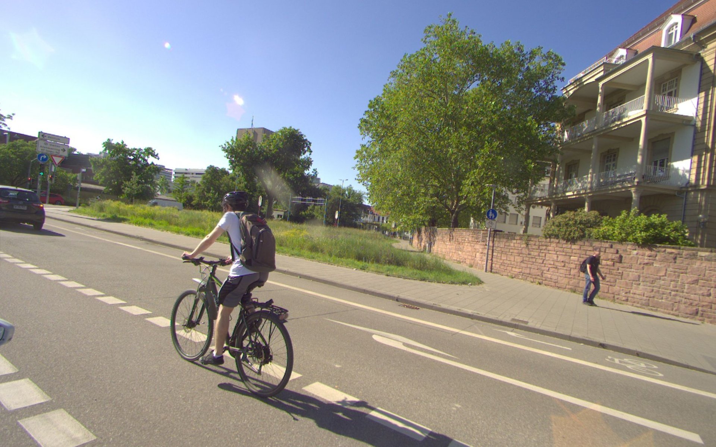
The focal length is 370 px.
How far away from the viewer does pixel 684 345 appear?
26.9 feet

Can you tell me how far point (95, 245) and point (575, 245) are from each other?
18.3 m

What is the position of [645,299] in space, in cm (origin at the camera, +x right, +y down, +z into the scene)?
(1012, 225, 1302)

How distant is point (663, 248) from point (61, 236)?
21.8 metres

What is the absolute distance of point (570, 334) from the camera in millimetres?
7709

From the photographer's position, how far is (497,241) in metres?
19.9

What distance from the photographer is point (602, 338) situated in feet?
25.2

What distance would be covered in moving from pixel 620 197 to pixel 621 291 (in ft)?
56.9

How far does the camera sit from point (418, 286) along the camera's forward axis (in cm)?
1183

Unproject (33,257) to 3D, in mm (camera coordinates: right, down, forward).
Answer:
(-7721, 548, 8698)

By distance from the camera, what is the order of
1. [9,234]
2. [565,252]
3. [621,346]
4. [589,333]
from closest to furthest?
[621,346]
[589,333]
[9,234]
[565,252]

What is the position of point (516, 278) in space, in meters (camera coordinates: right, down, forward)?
(7.79, 2.18, 18.28)

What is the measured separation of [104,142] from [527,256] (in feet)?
235

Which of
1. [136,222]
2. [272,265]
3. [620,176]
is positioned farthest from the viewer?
[620,176]

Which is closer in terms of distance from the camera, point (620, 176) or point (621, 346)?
point (621, 346)

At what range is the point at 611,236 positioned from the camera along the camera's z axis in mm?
14405

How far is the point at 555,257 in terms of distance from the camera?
1623 cm

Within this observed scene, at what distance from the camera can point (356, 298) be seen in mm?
9266

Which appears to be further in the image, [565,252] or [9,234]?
[565,252]

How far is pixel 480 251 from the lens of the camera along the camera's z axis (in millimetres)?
21295

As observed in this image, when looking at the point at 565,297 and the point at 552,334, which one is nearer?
the point at 552,334

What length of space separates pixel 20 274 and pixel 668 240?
1896 centimetres

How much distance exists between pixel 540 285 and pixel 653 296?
448 centimetres
